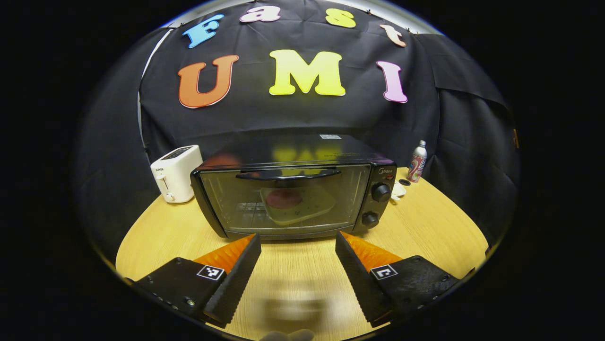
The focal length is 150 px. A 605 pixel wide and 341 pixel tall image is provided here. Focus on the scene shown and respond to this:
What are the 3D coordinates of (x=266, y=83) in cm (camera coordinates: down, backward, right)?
(-42.2, -50.9, -14.3)

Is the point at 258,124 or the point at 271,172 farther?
the point at 258,124

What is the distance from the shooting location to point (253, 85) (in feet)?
1.643

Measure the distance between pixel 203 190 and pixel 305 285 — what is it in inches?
9.64

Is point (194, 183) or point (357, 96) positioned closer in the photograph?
point (194, 183)

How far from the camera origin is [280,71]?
496 mm

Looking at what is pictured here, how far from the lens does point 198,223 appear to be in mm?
308

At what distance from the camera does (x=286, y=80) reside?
51.8 cm

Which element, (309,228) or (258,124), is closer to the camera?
(309,228)

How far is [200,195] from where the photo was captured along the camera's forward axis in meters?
0.201

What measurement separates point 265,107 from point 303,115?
0.162 meters

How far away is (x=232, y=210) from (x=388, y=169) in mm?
261

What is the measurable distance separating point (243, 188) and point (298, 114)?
1.587ft

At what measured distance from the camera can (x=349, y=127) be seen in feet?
2.041

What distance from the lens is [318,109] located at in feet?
1.904

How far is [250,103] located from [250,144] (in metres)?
0.350

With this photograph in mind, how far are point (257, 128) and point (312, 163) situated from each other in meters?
0.466

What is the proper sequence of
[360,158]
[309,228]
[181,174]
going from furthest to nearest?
[181,174] → [309,228] → [360,158]

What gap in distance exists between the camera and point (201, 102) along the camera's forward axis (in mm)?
477

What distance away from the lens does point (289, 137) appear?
13.97 inches

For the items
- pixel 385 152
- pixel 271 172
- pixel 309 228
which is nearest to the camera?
pixel 271 172

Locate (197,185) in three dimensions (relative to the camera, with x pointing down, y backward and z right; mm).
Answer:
(20, -191, -158)

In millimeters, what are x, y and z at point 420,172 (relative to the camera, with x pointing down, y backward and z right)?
(-7, -449, 461)
